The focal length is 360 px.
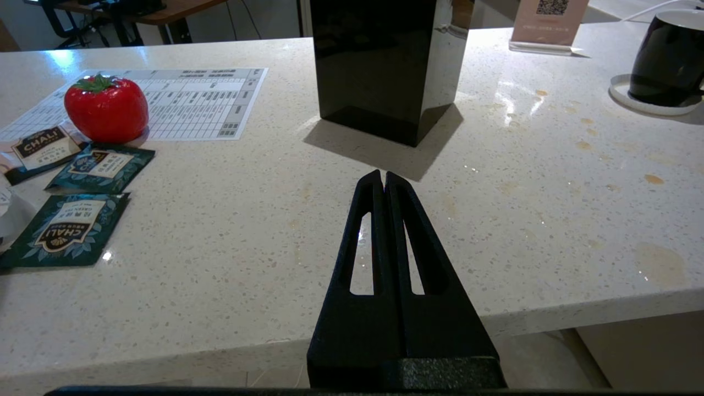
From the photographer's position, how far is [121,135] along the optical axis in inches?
15.69

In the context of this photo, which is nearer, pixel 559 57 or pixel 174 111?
pixel 174 111

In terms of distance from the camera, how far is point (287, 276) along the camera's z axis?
274 mm

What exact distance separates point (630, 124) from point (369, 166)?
0.340 m

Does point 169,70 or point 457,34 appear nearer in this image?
point 457,34

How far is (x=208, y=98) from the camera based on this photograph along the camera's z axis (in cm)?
49.5

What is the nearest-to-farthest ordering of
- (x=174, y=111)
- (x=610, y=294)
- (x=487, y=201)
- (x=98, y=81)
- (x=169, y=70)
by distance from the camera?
(x=610, y=294) → (x=487, y=201) → (x=98, y=81) → (x=174, y=111) → (x=169, y=70)

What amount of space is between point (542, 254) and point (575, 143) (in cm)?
19.4

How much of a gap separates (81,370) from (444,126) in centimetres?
41.0

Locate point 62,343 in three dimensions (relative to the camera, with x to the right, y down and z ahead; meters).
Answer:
(-0.188, 0.092, 0.238)

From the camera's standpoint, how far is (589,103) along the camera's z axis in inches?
19.04

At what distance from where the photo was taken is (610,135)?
423 mm

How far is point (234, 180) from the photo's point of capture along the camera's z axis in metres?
0.360

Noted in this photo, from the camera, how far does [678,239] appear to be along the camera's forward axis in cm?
30.2

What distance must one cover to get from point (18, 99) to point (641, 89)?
851 millimetres

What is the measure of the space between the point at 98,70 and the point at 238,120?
1.001ft

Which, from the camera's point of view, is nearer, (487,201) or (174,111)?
(487,201)

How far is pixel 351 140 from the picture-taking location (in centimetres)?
41.7

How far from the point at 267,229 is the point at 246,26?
1497 mm

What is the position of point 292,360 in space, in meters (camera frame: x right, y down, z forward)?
(-0.039, 0.107, 0.246)

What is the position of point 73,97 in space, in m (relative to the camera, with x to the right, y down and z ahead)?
(-0.280, -0.109, 0.368)

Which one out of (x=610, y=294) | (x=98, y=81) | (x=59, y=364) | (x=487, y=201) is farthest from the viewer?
(x=98, y=81)

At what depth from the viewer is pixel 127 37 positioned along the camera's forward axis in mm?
1046
